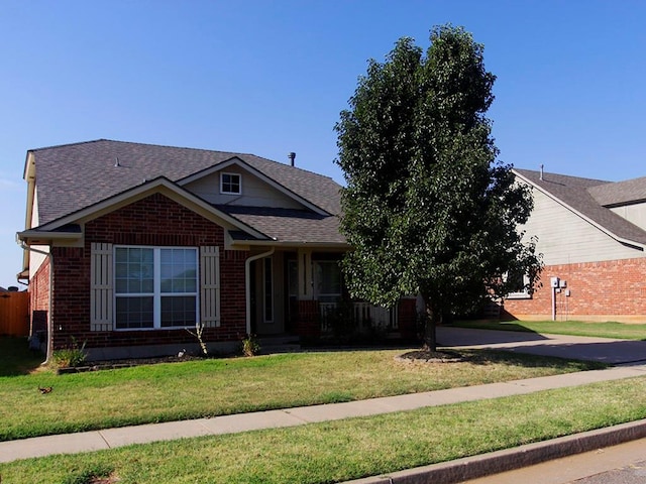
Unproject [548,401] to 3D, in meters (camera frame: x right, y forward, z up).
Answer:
(3.12, 8.06, -2.21)

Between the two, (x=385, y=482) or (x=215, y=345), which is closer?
(x=385, y=482)

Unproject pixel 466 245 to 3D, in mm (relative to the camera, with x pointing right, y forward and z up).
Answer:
(2622, 10633, -64)

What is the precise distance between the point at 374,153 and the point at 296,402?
18.0 feet

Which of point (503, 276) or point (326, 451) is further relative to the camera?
point (503, 276)

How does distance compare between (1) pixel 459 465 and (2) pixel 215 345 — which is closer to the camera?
(1) pixel 459 465

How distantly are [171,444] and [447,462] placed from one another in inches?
108

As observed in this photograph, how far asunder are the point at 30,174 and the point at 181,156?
4.75m

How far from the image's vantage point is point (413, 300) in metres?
15.7

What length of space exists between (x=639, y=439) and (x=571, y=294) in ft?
63.3

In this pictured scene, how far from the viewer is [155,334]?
12305 mm

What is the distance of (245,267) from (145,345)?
109 inches

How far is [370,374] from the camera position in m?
10.4

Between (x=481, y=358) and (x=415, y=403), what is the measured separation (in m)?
4.68

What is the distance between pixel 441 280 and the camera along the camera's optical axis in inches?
419

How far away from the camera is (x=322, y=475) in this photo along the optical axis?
4973mm

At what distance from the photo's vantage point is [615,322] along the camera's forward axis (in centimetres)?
2281

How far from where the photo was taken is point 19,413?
7.31m

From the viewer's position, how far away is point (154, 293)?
487 inches

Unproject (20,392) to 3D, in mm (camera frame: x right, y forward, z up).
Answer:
(-4540, 8758, -2266)

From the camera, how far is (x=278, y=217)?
15.8 m

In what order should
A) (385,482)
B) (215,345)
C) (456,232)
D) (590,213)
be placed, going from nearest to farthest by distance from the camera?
(385,482), (456,232), (215,345), (590,213)

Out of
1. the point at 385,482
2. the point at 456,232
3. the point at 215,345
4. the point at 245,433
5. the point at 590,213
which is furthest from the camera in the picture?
the point at 590,213
